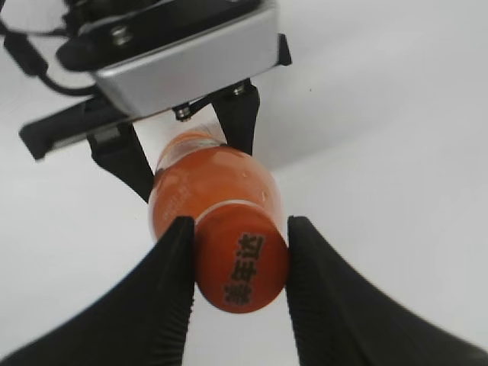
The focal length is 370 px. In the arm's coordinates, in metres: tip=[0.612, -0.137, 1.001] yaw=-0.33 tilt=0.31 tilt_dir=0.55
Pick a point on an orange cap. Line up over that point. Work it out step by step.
Orange cap: pixel (242, 263)
Going straight down, the gripper lands at: (242, 247)
Error right in the image ≈ -0.002 m
Error up in the image ≈ 0.000 m
Image right, in the arm's axes = (cos(yaw), sin(yaw)) = (cos(-0.33), sin(-0.33)) = (0.946, -0.324)
Image up, in the arm's axes = (-sin(yaw), cos(yaw)) = (0.324, 0.946)
Move = error right × image right + error up × image up = -0.002 × (0.946, -0.324) + 0.000 × (0.324, 0.946) = (-0.002, 0.001) m
Target = tip + move = (0.612, -0.137) + (-0.002, 0.001) = (0.610, -0.136) m
Length of the move = √((-0.002)² + 0.001²) = 0.002 m
Lined up to begin with (within 0.02 m)? 0.002 < 0.02, so yes
